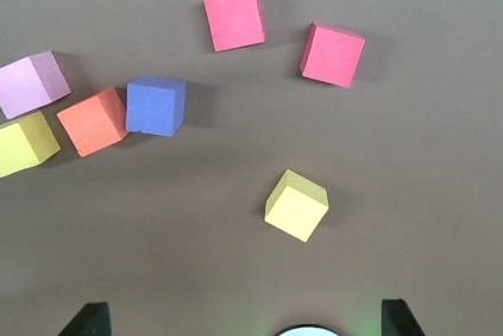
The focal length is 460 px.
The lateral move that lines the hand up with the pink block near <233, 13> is 0.035 metres left.
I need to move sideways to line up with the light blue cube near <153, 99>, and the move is 0.134 metres left.
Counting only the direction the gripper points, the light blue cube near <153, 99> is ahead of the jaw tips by 0.402 metres.
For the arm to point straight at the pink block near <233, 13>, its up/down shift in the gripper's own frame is 0.160 metres up.
